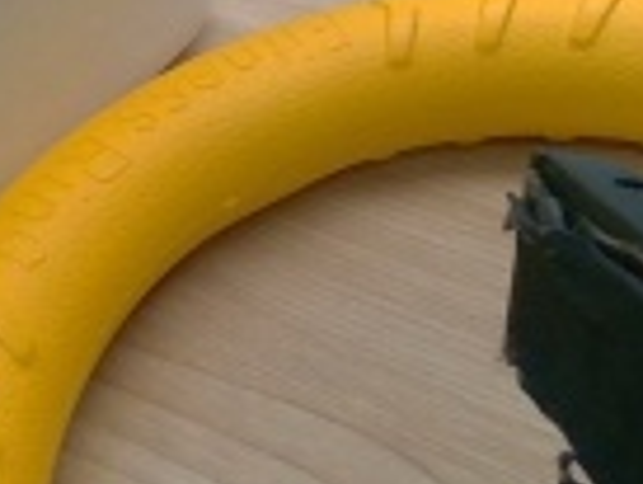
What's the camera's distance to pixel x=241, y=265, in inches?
Depth: 10 inches.
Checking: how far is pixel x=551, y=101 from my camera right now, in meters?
Its depth is about 0.26 meters.
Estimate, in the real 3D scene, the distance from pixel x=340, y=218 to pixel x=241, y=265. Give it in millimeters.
It comes to 29 millimeters.
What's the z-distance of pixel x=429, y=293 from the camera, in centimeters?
I'd estimate 25 centimeters.
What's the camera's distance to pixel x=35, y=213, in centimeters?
I'd say 21 centimeters.
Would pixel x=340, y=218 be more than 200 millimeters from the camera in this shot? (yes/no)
yes
